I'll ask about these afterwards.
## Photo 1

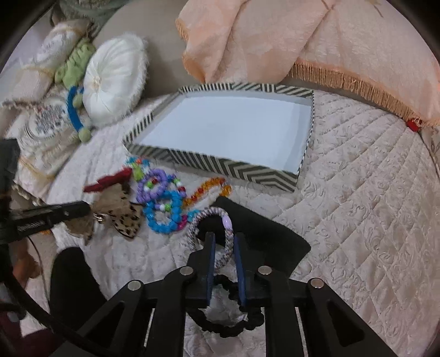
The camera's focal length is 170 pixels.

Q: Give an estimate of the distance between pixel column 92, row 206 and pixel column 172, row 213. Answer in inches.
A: 4.5
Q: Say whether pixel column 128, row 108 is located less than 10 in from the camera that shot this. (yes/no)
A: No.
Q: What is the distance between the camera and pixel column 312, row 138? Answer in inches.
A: 9.0
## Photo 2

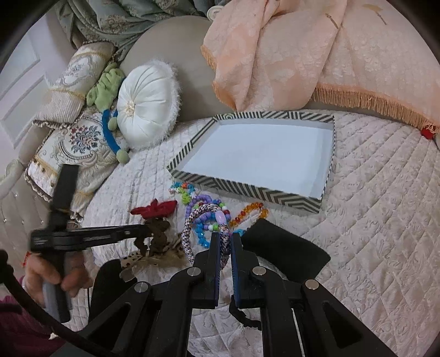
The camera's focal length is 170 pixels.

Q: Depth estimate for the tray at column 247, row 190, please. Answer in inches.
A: 10.2
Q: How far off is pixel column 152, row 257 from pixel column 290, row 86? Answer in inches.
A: 19.2
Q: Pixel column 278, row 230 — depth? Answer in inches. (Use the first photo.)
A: 5.3
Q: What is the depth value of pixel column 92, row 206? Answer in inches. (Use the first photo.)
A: 7.1
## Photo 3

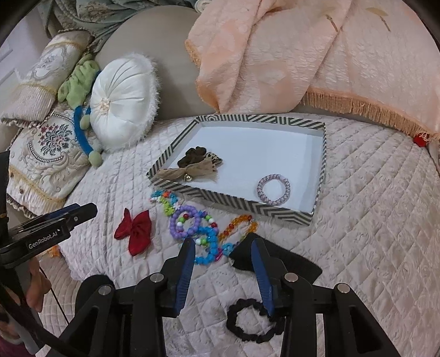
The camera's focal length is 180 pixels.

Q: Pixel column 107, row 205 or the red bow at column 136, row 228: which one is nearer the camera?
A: red bow at column 136, row 228
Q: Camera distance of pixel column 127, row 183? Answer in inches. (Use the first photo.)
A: 10.1
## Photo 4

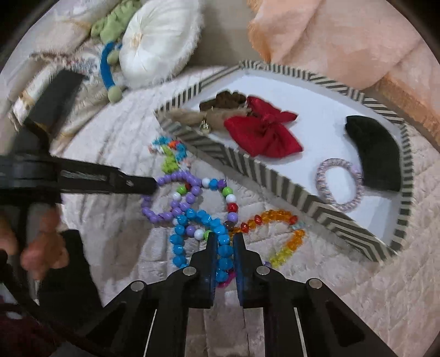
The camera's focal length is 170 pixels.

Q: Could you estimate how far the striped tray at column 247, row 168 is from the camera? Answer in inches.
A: 5.8
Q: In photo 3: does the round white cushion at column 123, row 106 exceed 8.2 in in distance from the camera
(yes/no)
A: Yes.
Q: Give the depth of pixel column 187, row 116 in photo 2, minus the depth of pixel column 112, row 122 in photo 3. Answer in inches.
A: 5.5
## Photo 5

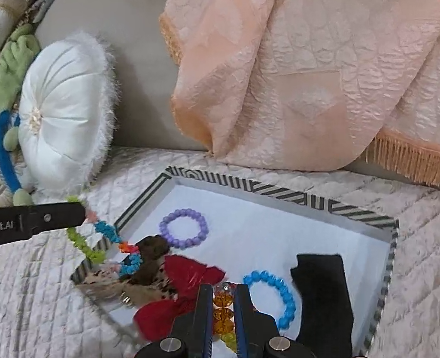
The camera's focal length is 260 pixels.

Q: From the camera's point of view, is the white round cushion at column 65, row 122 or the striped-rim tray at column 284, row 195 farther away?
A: white round cushion
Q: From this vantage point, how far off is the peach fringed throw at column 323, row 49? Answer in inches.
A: 10.8
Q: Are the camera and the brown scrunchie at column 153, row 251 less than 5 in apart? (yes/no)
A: No.
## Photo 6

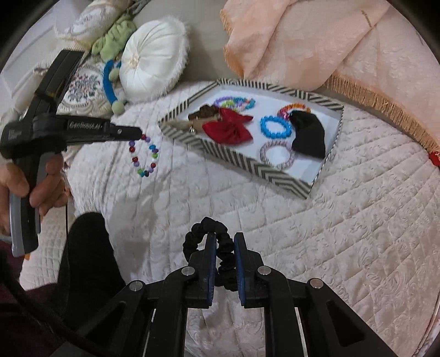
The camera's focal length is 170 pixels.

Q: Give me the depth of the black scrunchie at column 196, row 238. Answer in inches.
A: 5.3
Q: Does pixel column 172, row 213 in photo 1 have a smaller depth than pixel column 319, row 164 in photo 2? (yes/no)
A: Yes.
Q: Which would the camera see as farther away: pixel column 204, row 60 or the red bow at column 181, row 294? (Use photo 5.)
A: pixel column 204, row 60
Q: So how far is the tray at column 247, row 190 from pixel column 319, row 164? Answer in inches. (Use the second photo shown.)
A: 5.5
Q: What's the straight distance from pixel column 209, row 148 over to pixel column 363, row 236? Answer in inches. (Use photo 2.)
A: 15.0
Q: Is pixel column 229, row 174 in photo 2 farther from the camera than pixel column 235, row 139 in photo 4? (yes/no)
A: Yes.
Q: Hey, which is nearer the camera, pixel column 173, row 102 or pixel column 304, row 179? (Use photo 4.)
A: pixel column 304, row 179
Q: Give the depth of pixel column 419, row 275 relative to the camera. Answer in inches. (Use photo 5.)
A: 8.0
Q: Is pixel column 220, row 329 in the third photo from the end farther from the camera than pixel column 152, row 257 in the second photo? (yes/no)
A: No.
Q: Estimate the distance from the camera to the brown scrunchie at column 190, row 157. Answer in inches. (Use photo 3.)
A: 14.8
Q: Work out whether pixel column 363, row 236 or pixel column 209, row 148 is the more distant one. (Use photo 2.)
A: pixel column 209, row 148
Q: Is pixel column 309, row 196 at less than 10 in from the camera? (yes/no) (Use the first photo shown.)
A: Yes.
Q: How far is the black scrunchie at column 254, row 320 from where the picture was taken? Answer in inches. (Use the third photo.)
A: 6.3
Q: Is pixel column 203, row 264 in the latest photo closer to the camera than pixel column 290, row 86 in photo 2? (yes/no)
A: Yes.
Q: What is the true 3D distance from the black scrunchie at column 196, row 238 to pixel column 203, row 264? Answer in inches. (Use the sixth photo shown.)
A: 2.1
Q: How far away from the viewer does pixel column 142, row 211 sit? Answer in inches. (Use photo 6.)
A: 9.9
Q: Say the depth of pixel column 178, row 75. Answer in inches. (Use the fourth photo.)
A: 16.0
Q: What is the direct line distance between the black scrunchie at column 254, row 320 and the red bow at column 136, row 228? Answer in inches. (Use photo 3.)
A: 9.5
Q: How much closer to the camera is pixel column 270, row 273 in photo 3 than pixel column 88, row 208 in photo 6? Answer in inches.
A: 10.4
